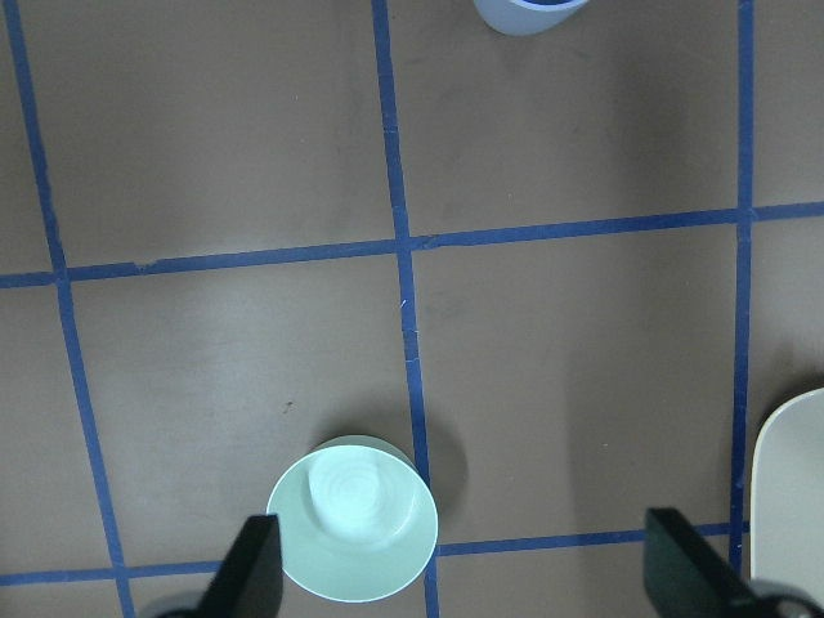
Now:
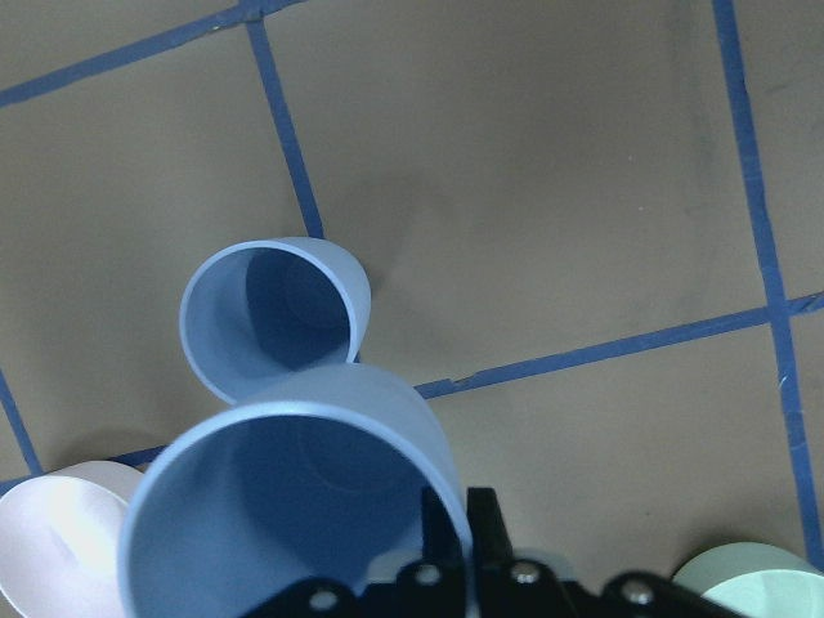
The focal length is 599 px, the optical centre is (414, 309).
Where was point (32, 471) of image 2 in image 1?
out of view
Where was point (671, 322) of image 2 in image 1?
[320, 240]
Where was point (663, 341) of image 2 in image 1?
[312, 256]
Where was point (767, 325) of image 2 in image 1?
[394, 254]
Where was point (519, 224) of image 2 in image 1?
[203, 136]
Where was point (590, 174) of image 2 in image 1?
[263, 104]
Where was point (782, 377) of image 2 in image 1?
[403, 300]
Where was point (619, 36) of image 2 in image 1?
out of view
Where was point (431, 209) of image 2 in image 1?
[130, 109]
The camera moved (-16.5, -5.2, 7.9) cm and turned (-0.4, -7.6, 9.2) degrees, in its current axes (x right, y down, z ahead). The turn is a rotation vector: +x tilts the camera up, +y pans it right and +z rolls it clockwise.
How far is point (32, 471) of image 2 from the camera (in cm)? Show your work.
In image 1: out of view, so can't triangulate
Depth: about 41.1 cm
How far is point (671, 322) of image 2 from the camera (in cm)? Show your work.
In image 1: (320, 240)
Lens distortion: small
With the camera's turn undone = (320, 240) rotated by (0.4, 7.6, -9.2) degrees = (390, 246)
Parallax in x = 390 - 671 = -281 px
Pixels from centre = 390 - 414 = -24 px
Depth = (focal length * move right - pixels from centre * move ahead) / parallax = (599 * (-16.5) - (-24) * 7.9) / (-281) = (-9883.5 - (-189.6)) / (-281) = -9693.9 / (-281) = 34.5 cm
